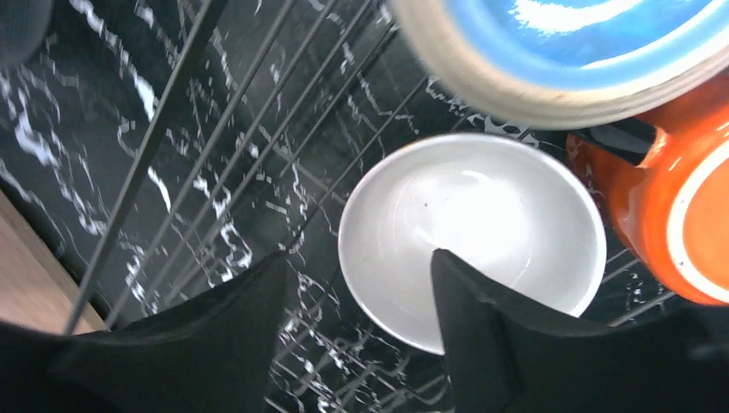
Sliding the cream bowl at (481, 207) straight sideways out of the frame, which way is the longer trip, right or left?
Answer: Left.
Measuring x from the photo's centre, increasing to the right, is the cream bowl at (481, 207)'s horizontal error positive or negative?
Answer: Positive.
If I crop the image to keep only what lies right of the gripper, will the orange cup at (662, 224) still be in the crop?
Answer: Yes.
